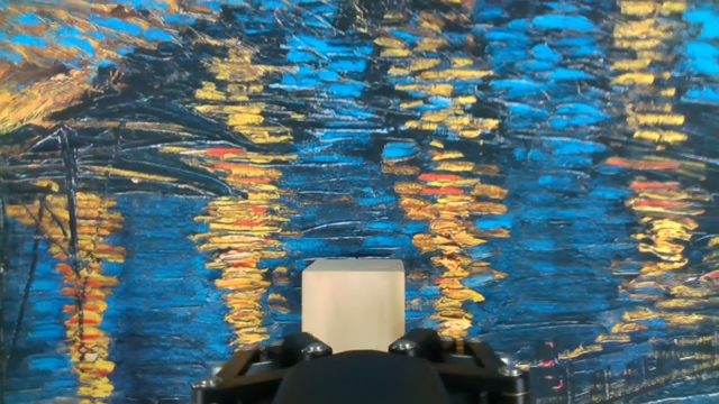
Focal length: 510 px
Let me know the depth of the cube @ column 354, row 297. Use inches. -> 11.3 in.
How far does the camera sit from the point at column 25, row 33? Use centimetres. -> 35.0 cm.
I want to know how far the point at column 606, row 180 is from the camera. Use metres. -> 0.336 m.
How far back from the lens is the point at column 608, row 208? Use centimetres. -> 33.7 cm.
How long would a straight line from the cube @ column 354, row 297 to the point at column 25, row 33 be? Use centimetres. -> 29.3 cm.
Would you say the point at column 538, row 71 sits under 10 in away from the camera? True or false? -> False.
